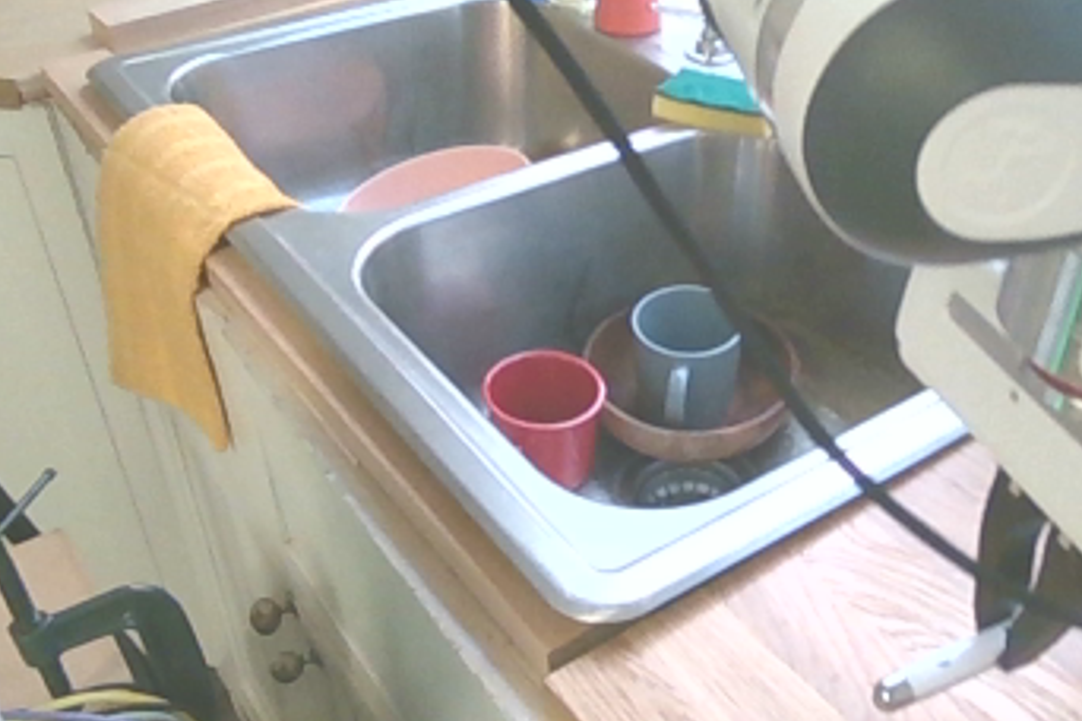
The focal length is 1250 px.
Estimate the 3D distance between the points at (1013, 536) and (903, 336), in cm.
9.3
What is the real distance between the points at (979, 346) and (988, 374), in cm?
1.1
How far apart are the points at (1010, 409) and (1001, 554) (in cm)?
7.2
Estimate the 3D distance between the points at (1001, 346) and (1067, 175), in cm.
16.0
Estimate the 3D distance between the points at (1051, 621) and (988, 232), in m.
0.231
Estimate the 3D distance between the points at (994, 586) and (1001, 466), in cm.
5.6
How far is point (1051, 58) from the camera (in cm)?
29.8
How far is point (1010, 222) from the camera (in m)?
0.324
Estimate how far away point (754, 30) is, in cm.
35.9
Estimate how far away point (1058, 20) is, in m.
0.300
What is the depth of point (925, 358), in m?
0.514
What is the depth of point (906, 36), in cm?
30.1
